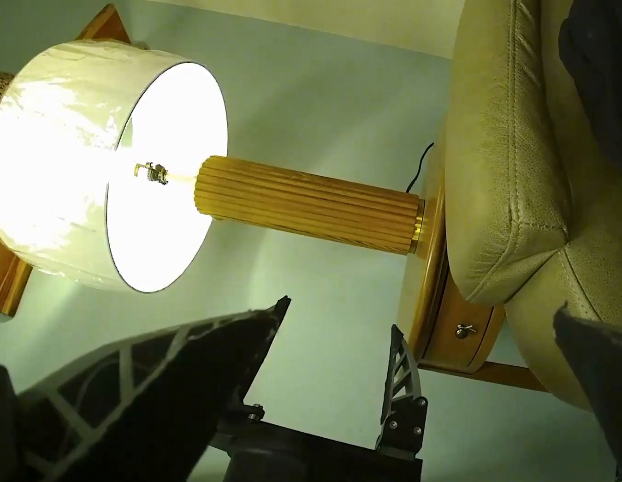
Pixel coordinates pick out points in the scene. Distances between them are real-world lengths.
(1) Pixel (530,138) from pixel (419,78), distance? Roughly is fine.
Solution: ~49 inches
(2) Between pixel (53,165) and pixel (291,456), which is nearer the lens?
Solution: pixel (291,456)
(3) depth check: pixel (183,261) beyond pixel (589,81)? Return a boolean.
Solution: true
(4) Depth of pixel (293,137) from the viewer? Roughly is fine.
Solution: ~54 inches
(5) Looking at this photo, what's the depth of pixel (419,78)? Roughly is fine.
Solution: ~56 inches
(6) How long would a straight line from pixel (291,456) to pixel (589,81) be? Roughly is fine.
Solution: ~11 inches
